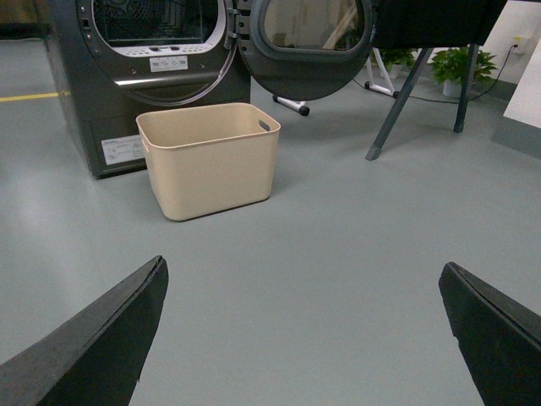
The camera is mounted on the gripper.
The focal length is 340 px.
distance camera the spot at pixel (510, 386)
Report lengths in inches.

Close to 2.9 in.

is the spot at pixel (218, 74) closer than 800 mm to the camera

nope

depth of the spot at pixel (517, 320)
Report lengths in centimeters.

Somewhere near 7.4 cm.

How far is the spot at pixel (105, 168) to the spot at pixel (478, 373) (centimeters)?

Just about 121.1 cm.

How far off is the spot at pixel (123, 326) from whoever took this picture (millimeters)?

Around 76 mm.

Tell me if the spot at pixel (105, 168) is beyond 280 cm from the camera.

nope

